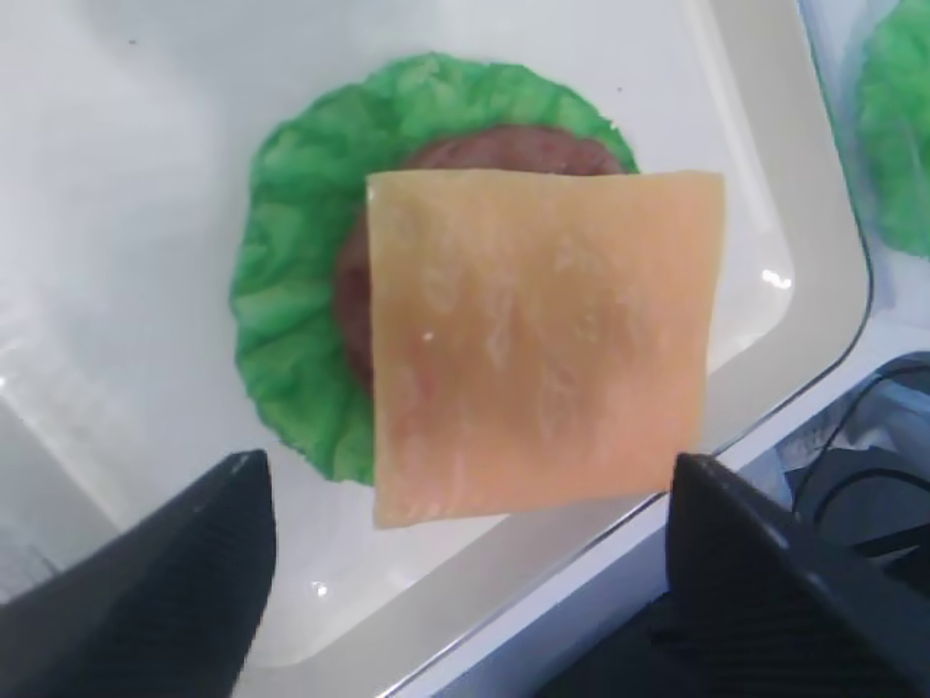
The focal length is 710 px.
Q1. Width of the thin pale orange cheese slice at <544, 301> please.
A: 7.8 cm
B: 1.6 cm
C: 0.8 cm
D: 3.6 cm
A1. A

